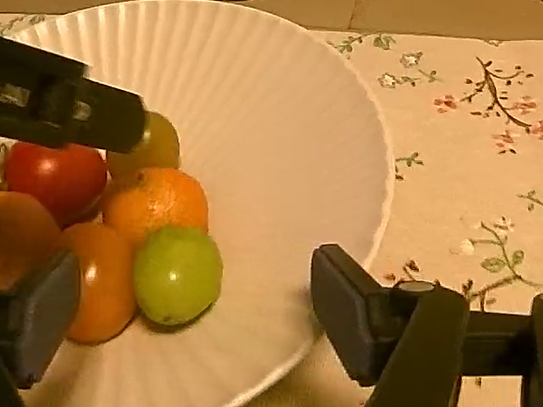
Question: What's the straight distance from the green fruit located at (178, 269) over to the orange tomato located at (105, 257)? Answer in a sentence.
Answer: A string stretched from the green fruit located at (178, 269) to the orange tomato located at (105, 257) would measure 26 mm.

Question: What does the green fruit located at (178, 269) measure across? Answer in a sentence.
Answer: A gripper closing on the green fruit located at (178, 269) needs an opening of about 26 mm.

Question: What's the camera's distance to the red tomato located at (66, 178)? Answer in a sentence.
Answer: The red tomato located at (66, 178) has a depth from the camera of 238 mm.

